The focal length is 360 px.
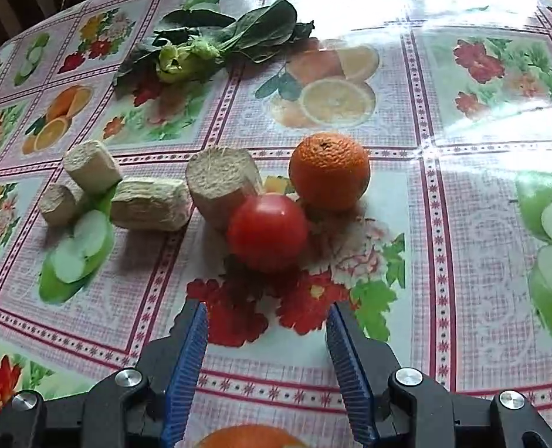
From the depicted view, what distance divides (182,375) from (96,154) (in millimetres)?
153

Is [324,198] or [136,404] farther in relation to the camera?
[324,198]

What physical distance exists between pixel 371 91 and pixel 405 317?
0.139 m

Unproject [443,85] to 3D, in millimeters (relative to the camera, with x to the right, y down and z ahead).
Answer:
(103, -84, 193)

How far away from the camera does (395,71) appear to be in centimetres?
20.7

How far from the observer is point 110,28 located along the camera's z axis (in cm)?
33.0

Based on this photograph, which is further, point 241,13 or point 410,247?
point 241,13

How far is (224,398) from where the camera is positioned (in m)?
0.124

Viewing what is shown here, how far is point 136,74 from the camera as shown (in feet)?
0.895

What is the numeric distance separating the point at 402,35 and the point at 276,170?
0.476 feet

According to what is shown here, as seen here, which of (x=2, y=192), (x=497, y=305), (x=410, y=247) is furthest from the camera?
(x=2, y=192)

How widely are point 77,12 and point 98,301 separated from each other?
0.415 meters

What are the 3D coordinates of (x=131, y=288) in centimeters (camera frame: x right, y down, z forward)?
(-6.9, 3.1, 16.1)

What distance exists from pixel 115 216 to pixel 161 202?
0.026 m

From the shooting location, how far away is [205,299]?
0.151m

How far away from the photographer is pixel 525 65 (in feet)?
0.599

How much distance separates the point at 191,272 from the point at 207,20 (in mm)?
230

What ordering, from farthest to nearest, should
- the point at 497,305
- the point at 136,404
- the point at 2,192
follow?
the point at 2,192
the point at 497,305
the point at 136,404

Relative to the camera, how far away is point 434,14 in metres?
0.225

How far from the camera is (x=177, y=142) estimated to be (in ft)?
0.716

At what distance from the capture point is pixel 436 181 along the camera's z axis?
0.161 m

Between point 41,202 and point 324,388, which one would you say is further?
point 41,202

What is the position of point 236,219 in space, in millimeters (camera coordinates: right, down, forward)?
(-16, -2, 142)
